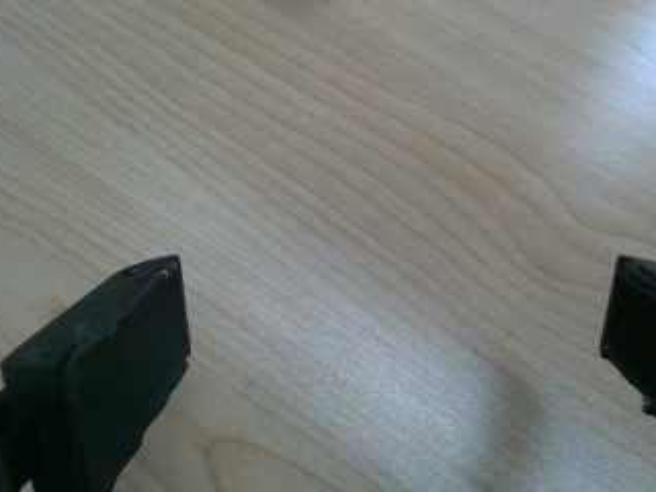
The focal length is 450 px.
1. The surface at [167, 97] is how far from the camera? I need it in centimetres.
16.9 centimetres
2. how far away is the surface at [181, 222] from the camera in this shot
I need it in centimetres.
14.1 centimetres
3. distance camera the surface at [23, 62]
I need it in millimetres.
178 millimetres
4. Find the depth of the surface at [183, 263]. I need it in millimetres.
134 millimetres
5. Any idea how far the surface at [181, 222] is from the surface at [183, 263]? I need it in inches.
0.6 inches
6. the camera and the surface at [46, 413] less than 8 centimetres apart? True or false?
true
